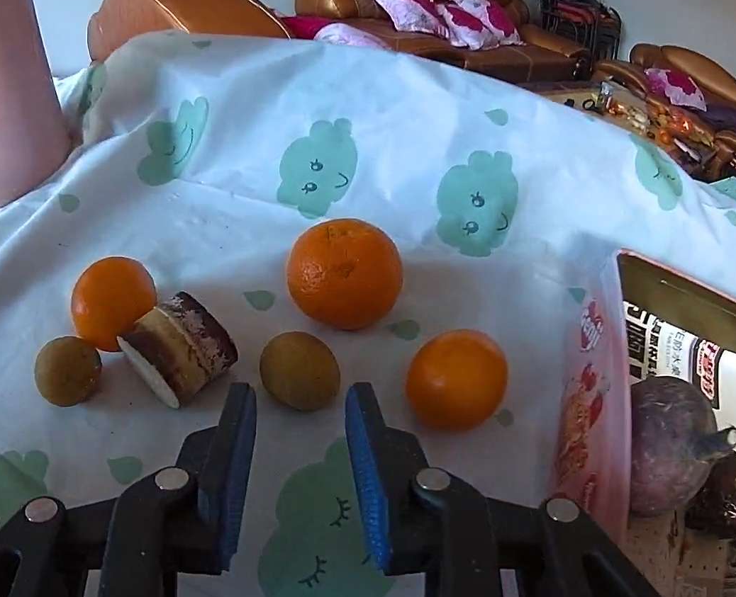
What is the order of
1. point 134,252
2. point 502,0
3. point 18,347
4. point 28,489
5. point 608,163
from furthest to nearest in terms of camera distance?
point 502,0
point 608,163
point 134,252
point 18,347
point 28,489

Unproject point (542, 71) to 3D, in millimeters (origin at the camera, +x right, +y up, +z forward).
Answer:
(1205, 1456, 2429)

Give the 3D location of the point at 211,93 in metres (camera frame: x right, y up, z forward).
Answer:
(-0.094, 0.129, 0.238)

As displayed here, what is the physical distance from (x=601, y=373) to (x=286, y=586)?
122 mm

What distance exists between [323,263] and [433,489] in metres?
0.103

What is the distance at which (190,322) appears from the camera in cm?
13.5

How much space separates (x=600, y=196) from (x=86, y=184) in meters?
0.291

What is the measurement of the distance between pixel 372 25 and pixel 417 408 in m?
2.235

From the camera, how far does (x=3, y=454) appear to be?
4.37 inches

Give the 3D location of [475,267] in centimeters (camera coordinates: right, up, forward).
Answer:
(5.4, 1.5, 21.4)

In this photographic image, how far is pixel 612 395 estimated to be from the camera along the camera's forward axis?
12.1 cm

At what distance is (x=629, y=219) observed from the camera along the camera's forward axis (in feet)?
0.709

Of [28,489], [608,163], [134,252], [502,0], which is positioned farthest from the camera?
[502,0]

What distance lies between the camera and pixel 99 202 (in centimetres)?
20.5

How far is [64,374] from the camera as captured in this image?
0.124 meters

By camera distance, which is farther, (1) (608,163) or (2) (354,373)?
(1) (608,163)

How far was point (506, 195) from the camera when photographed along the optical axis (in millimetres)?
224

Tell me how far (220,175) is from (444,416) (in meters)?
0.188

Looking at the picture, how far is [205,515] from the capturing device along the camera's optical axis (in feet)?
0.231

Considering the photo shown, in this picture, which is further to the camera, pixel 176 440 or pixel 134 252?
pixel 134 252

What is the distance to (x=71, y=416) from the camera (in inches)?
5.13

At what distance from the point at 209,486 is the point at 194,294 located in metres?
0.123
